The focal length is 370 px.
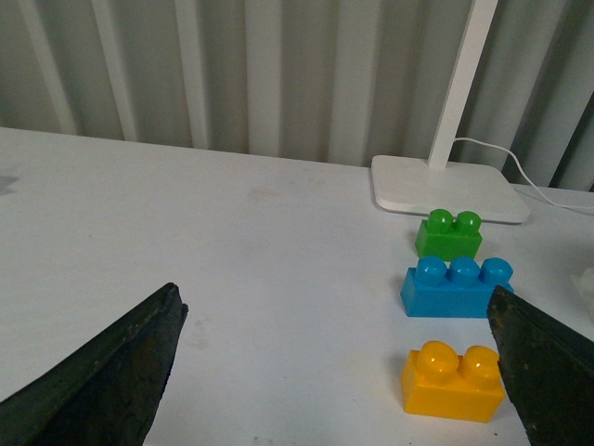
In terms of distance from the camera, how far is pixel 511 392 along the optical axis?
0.09 m

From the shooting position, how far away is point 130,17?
2.070 feet

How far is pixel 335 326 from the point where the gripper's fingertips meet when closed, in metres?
0.26

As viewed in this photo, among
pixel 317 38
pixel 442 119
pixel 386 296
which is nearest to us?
pixel 386 296

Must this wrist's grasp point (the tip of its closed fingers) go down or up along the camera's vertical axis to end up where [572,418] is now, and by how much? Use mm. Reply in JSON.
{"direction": "down", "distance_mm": 19}

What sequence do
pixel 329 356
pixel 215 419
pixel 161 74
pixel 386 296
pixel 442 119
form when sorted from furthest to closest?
1. pixel 161 74
2. pixel 442 119
3. pixel 386 296
4. pixel 329 356
5. pixel 215 419

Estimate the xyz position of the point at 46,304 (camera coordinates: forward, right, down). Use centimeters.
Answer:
(36.2, -24.6, 7.5)

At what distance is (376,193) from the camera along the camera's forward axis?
54.2 centimetres

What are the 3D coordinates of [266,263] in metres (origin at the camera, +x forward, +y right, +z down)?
(0.426, -0.034, 0.040)

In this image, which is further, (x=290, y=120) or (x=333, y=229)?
(x=290, y=120)

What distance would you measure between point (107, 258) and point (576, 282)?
0.53 m

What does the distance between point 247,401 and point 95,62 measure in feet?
2.31

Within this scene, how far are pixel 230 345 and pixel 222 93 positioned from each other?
1.716ft

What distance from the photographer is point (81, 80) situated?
28.77 inches

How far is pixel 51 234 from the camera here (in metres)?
0.46

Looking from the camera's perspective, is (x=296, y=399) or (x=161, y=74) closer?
(x=296, y=399)

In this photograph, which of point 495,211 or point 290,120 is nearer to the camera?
point 495,211

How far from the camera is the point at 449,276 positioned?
0.35 metres

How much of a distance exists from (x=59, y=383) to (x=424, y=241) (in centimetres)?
41.1

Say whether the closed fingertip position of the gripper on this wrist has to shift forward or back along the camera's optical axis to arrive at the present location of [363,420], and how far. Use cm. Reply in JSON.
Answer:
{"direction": "forward", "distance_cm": 17.2}

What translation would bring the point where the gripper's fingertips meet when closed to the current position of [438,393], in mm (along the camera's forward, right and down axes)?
(157, 90, 98)

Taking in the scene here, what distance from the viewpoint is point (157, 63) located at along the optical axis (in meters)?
0.69

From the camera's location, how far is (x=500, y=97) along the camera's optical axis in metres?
0.61

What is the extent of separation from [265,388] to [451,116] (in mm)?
478

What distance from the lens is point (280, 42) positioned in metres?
0.61

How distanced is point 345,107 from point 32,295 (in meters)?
0.53

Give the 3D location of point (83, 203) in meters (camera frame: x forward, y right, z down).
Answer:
(0.519, -0.300, -0.034)
